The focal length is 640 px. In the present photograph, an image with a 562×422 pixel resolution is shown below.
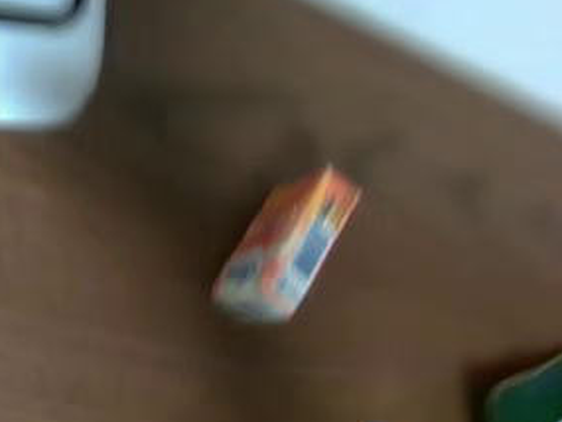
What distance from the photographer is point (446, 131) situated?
0.46 metres

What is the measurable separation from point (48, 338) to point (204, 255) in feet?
0.31

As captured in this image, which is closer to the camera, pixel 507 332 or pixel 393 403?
pixel 393 403

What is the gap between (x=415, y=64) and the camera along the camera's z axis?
0.45 meters

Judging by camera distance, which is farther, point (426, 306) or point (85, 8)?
point (426, 306)

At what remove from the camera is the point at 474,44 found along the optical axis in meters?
0.44

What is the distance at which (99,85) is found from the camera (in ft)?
1.06

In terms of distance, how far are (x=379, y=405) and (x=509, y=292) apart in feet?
0.45

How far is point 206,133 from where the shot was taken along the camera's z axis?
355 millimetres

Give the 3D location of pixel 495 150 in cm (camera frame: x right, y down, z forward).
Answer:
(14.7, -4.1, 48.5)

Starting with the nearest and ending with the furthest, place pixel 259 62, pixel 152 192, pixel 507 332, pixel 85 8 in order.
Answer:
pixel 85 8
pixel 152 192
pixel 259 62
pixel 507 332

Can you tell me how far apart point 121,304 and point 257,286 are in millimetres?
69

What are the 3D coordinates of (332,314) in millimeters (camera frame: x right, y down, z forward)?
(29, 61, 386)

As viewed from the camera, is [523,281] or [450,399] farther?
[523,281]

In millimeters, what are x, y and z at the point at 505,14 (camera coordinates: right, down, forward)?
(127, -113, 406)

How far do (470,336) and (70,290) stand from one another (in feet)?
0.89

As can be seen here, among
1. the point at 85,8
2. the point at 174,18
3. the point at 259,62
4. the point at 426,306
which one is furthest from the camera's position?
the point at 426,306

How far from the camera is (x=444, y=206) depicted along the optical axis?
17.70 inches

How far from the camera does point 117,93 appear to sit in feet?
1.08

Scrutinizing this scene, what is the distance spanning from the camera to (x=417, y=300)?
424 mm

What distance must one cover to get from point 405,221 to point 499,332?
10.7cm

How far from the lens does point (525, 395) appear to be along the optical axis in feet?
1.43

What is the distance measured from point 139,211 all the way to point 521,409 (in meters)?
0.28
